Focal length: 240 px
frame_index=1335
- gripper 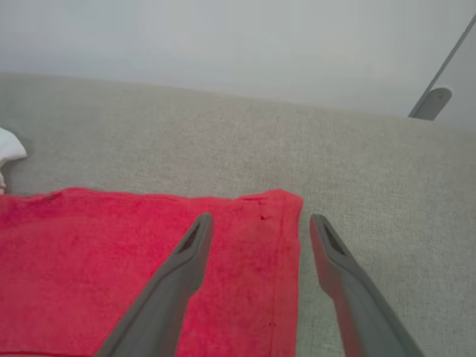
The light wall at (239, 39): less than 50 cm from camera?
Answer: Yes
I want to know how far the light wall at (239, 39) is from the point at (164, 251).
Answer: Roughly 34.1 cm in a straight line.
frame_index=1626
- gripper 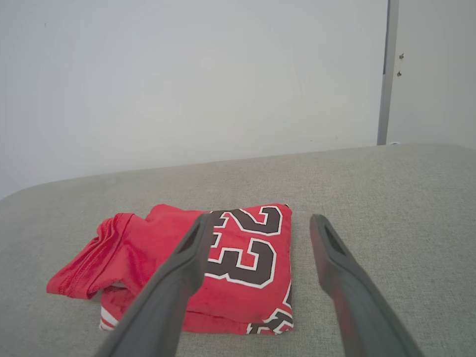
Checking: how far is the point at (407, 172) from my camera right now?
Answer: 32.9 cm from the camera.
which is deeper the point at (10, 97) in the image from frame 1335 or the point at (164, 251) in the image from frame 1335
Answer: The point at (10, 97) in the image from frame 1335, by depth.
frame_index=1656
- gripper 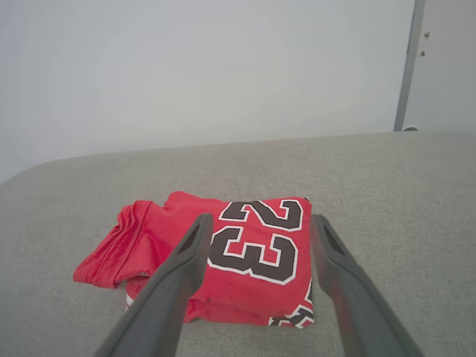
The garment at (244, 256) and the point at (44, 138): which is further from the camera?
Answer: The point at (44, 138) is farther.
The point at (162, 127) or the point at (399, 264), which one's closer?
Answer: The point at (399, 264) is closest.
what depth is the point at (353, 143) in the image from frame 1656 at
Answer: 39.9 cm, roughly.
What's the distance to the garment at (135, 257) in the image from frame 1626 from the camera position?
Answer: That's 24.6 cm.
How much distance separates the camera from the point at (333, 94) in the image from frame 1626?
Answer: Maybe 57.7 cm.
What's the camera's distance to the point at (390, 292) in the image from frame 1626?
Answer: The point at (390, 292) in the image from frame 1626 sits about 19.6 cm away.
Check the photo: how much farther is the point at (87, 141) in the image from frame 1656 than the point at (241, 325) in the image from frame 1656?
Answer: 56.0 cm, approximately.
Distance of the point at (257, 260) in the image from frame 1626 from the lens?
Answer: Looks like 20.6 cm.
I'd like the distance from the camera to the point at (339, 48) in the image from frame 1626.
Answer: It's 52.7 cm away.
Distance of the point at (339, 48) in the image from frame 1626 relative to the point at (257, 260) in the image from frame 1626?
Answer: Roughly 53.0 cm in a straight line.
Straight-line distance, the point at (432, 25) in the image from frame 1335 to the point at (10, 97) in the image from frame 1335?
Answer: They're about 57.2 cm apart.
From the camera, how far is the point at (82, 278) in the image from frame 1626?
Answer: Its depth is about 22.5 cm.
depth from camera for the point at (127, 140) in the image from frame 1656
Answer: I'd say 74.9 cm.
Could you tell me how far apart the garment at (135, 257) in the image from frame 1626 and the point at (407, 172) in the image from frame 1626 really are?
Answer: Somewhere around 36.4 cm.
